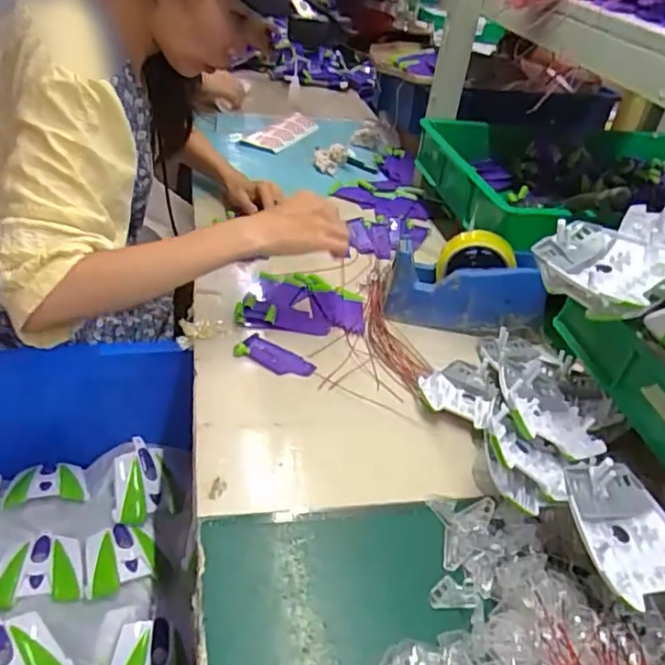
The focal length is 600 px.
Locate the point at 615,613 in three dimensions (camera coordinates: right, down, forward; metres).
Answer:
(0.203, 0.201, 0.429)

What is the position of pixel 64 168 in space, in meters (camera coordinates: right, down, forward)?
(-0.274, -0.167, 0.611)

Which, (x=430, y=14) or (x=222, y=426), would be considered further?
(x=430, y=14)

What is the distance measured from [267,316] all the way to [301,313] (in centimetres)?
4.9

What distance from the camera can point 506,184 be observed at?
102.8 cm

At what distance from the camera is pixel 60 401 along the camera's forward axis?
30.28 inches

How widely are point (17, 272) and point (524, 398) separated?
1.625 feet

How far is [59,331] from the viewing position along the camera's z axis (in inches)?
25.10

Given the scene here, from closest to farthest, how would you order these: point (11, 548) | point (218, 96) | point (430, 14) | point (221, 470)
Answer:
point (221, 470), point (11, 548), point (218, 96), point (430, 14)

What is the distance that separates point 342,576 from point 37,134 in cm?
51.6

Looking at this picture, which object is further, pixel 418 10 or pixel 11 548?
pixel 418 10

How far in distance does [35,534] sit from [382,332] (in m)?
0.497

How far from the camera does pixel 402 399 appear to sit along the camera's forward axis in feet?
2.166

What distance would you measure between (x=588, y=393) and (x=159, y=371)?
506 mm

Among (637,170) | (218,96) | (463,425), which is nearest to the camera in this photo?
(463,425)

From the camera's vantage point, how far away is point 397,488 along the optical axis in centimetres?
55.5

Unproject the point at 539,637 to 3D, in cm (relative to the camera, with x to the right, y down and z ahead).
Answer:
(14.2, 21.0, 41.1)

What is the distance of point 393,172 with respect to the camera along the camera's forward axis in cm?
115.4

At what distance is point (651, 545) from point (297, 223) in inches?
18.21

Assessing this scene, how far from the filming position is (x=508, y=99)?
111.8 cm

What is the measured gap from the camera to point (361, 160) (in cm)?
122.0

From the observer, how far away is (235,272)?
32.78 inches

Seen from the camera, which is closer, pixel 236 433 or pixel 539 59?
pixel 236 433
